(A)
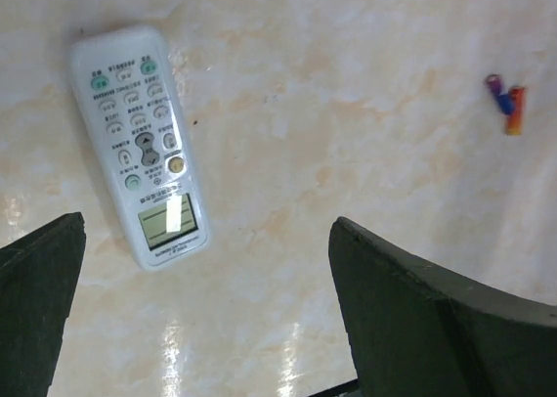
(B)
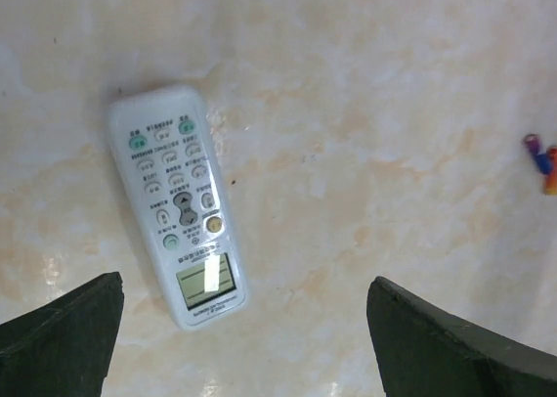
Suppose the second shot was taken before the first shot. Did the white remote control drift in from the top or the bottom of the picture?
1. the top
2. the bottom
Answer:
2
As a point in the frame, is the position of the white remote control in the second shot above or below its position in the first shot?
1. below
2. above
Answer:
1
